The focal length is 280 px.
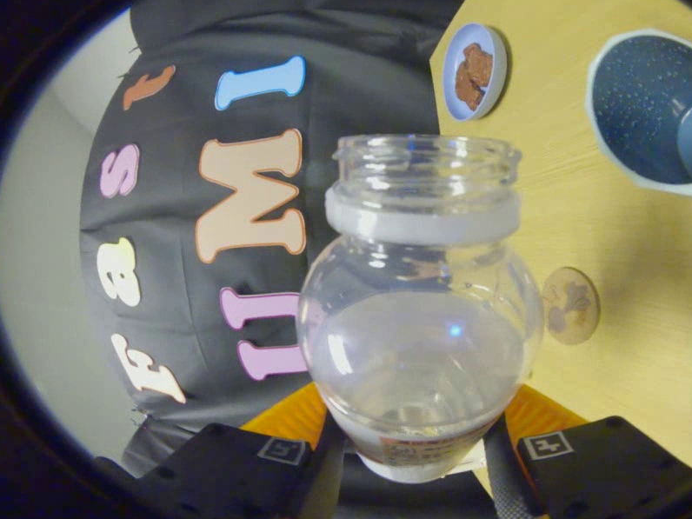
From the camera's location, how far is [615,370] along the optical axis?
14.6 centimetres

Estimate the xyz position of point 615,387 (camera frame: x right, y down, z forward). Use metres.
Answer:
(0.229, 0.138, 0.142)

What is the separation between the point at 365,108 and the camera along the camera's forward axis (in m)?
0.65

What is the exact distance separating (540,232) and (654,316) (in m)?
0.18

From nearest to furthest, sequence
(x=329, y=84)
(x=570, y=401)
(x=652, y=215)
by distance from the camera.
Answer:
1. (x=652, y=215)
2. (x=570, y=401)
3. (x=329, y=84)

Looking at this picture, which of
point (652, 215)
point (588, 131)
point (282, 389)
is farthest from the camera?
point (282, 389)

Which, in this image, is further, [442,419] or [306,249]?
[306,249]

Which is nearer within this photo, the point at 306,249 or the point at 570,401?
the point at 570,401

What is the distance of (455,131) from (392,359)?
53.9cm

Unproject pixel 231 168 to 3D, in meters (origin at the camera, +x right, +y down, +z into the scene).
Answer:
(-0.320, -0.271, 0.688)

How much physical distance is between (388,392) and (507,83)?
1.403 ft

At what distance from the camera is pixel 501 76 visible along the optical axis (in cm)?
25.7

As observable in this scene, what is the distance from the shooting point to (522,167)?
0.28m

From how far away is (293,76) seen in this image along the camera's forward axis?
2.162 feet

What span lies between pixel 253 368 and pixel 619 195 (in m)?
0.89

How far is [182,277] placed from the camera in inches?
28.82

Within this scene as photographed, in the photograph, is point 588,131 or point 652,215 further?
point 588,131

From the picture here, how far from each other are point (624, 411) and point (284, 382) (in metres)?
0.80

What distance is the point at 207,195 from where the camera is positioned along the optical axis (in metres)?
0.70

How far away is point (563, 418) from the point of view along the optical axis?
65 millimetres

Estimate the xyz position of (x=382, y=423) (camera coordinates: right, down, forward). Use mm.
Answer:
(7, 53, 68)

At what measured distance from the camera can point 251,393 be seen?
0.77 m

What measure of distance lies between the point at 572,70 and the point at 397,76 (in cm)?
59.9
